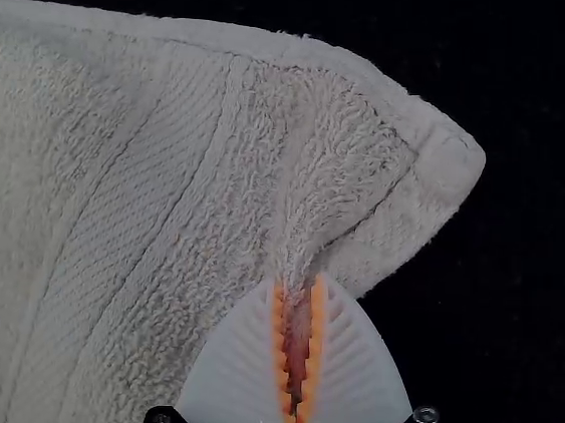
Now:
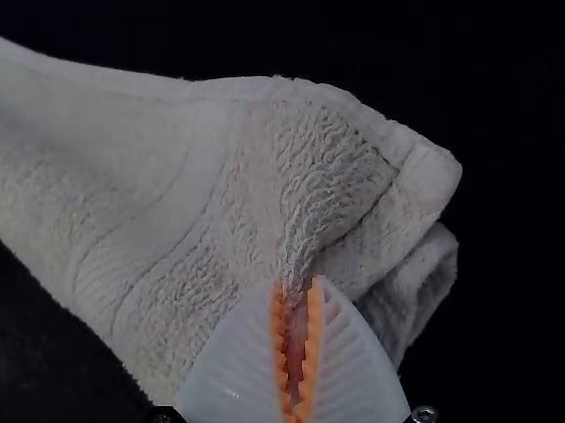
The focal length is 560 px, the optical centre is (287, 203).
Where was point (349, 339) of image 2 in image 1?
moved
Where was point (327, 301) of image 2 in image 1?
moved
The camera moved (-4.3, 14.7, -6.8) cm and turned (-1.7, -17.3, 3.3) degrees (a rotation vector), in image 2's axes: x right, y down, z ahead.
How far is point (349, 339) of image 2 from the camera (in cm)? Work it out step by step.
In image 1: it moved, so can't triangulate
Depth ≈ 10.7 cm
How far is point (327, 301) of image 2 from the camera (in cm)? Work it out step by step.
In image 1: it moved, so can't triangulate
Depth ≈ 11.3 cm
